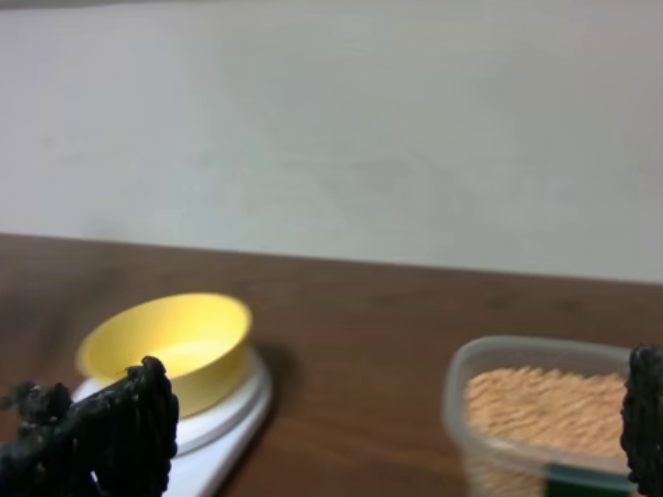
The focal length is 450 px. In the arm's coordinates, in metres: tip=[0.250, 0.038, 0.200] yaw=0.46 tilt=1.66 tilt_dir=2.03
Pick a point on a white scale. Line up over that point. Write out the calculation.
White scale: at (217, 433)
Spot straight below the gripper: below the image
Error right in the image ~ -0.131 m
Error up in the image ~ 0.179 m
Image right, in the arm's axes = (cos(yaw), sin(yaw)) = (cos(0.46), sin(0.46)) = (0.896, 0.444)
Image up, in the arm's axes = (-sin(yaw), cos(yaw)) = (-0.444, 0.896)
Move = error right * image right + error up * image up = -0.131 * (0.896, 0.444) + 0.179 * (-0.444, 0.896) = (-0.197, 0.102) m
Target = tip + move = (0.250, 0.038) + (-0.197, 0.102) = (0.053, 0.140) m
Length of the move = sqrt((-0.197)**2 + 0.102**2) = 0.222 m
Lined up to begin with (within 0.02 m)? 0.222 >= 0.02, so no
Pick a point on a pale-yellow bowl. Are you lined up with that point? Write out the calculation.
Pale-yellow bowl: at (182, 328)
Spot straight below the gripper: below the image
Error right in the image ~ -0.188 m
Error up in the image ~ 0.265 m
Image right, in the arm's axes = (cos(yaw), sin(yaw)) = (cos(0.46), sin(0.46)) = (0.896, 0.444)
Image up, in the arm's axes = (-sin(yaw), cos(yaw)) = (-0.444, 0.896)
Move = error right * image right + error up * image up = -0.188 * (0.896, 0.444) + 0.265 * (-0.444, 0.896) = (-0.286, 0.154) m
Target = tip + move = (0.250, 0.038) + (-0.286, 0.154) = (-0.036, 0.192) m
Length of the move = sqrt((-0.286)**2 + 0.154**2) = 0.325 m
Lined up (within 0.02 m)? 0.325 >= 0.02, so no
